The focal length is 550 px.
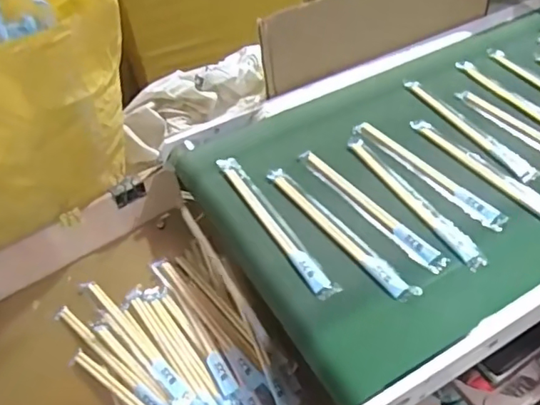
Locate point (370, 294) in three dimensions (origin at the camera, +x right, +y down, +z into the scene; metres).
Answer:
(0.097, 0.089, 0.530)

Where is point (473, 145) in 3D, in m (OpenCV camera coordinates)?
(0.248, -0.070, 0.665)

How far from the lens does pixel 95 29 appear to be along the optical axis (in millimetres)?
595

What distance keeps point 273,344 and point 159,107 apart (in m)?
0.577

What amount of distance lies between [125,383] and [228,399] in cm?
11.2

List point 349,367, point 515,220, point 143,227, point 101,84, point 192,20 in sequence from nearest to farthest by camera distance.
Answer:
point 349,367, point 515,220, point 101,84, point 143,227, point 192,20

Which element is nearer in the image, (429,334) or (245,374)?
(429,334)

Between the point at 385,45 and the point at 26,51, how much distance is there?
51.3 cm

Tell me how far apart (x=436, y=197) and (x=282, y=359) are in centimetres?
24.9

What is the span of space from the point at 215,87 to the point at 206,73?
3.0cm

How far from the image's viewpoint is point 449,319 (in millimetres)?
516

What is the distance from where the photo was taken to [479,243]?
22.23 inches

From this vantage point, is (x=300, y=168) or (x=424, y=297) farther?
(x=300, y=168)

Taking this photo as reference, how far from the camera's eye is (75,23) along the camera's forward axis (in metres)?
0.552

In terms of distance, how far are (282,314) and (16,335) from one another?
0.330 m

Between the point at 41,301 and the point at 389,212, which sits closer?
the point at 389,212

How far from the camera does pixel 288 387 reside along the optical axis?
0.582m

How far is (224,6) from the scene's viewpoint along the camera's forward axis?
1173 mm

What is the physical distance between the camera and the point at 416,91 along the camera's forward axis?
736 millimetres

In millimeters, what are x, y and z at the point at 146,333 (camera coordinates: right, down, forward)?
(-141, 150, 639)

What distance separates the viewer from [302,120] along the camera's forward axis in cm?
71.7

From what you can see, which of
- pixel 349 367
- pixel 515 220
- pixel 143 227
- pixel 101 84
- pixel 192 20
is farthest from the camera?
pixel 192 20

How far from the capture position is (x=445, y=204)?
1.972ft
